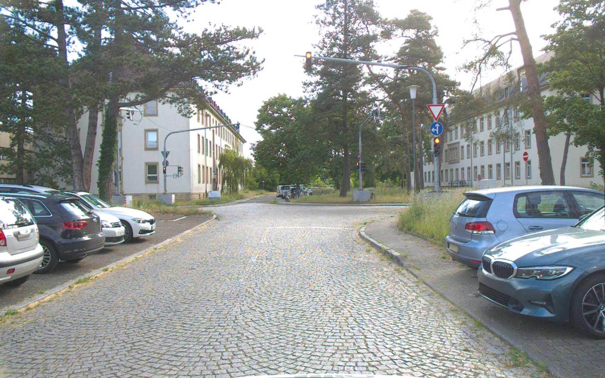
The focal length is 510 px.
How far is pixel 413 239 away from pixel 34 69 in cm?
1739

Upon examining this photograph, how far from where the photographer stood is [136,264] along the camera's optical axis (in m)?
11.4

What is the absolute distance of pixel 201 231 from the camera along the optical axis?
1933cm

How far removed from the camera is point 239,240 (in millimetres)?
15020

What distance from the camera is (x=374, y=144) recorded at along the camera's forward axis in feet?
156

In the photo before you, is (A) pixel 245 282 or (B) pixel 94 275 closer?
(A) pixel 245 282

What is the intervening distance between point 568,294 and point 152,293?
5657 millimetres

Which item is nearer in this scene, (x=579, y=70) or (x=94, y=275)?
(x=94, y=275)

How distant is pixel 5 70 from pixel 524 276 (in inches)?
899

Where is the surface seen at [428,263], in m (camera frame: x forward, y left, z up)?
(10.12, -2.41, -1.46)

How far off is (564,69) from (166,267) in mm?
31262

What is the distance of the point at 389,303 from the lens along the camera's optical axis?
6877 mm

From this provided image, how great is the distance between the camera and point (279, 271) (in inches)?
371

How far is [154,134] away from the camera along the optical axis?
5582 centimetres

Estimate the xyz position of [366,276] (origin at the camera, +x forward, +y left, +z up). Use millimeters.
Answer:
(8870, -1037, -1507)

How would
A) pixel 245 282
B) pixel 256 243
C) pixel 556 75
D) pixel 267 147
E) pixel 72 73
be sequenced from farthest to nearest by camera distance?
pixel 267 147 > pixel 556 75 > pixel 72 73 > pixel 256 243 > pixel 245 282

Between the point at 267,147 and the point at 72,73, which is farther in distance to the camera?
the point at 267,147

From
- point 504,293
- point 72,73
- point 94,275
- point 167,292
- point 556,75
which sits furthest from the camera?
point 556,75

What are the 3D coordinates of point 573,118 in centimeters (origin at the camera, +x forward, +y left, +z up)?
(3064, -1602, 388)

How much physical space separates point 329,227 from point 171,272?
10.7 m

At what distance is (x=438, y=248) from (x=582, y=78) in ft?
81.3

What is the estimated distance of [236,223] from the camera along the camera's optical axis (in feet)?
74.9

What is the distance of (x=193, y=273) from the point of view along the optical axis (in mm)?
9472
